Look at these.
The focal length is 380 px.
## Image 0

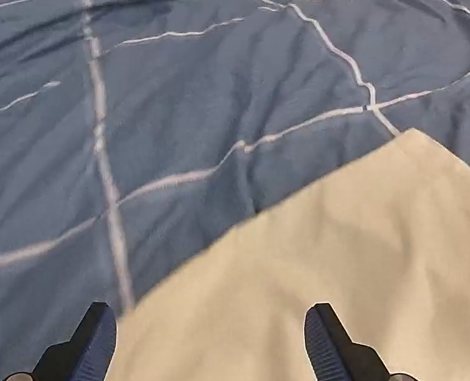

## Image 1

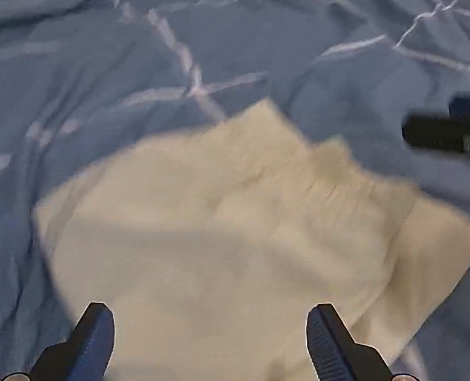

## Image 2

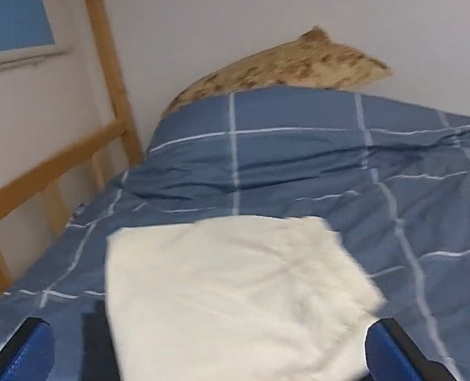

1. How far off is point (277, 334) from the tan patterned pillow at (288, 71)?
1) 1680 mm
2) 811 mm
2
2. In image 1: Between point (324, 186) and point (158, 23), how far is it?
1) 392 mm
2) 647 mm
1
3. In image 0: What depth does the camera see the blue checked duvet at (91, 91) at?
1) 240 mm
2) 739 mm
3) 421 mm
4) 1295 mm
3
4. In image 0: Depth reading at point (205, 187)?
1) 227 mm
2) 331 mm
2
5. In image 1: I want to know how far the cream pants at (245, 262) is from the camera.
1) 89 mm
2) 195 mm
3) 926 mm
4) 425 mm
2
